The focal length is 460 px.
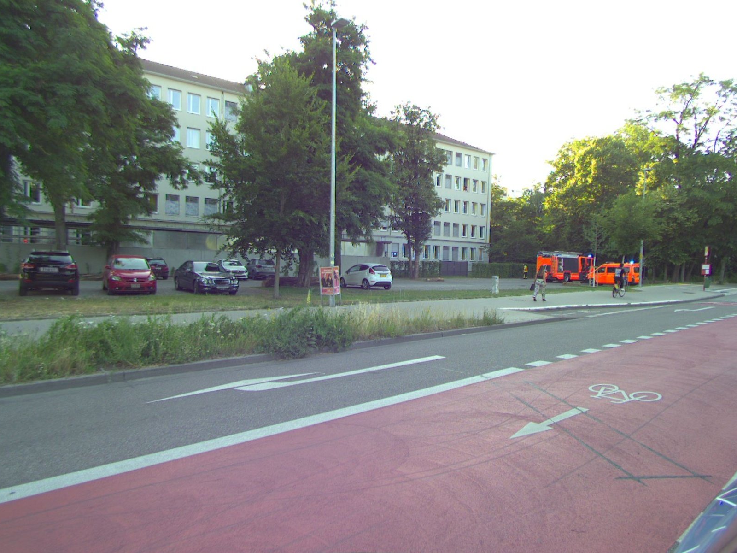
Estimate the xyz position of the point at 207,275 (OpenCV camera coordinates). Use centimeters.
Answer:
(-684, -3, 1930)

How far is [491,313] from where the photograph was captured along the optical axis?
14.4 metres

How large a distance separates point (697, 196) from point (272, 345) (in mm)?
52733

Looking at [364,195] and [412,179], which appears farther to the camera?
[412,179]

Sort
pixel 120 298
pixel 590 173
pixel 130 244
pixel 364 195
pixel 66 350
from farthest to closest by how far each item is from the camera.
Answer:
pixel 590 173 > pixel 130 244 > pixel 364 195 > pixel 120 298 > pixel 66 350

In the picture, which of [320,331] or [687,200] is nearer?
[320,331]

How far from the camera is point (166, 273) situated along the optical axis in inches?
1171

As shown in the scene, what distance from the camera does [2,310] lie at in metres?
10.7

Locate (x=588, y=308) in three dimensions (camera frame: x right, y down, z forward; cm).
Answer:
(878, 122, 1831)

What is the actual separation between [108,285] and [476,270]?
139ft

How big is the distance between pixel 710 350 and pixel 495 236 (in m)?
70.1

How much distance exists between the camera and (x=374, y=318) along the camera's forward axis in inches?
395

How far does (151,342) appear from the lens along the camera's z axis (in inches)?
277

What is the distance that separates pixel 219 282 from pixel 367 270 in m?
8.88

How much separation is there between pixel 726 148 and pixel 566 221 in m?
19.7

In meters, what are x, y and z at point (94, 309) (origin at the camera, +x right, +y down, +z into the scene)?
(-6.65, 0.77, 11.01)

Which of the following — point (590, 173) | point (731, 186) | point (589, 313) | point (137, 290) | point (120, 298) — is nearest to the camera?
point (120, 298)

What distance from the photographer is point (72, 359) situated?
20.8 feet

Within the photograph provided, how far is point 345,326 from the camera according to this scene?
9.06 metres

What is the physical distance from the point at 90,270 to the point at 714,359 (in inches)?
1362

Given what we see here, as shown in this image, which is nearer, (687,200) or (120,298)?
(120,298)

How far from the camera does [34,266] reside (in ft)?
52.8

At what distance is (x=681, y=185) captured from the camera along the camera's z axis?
4505cm
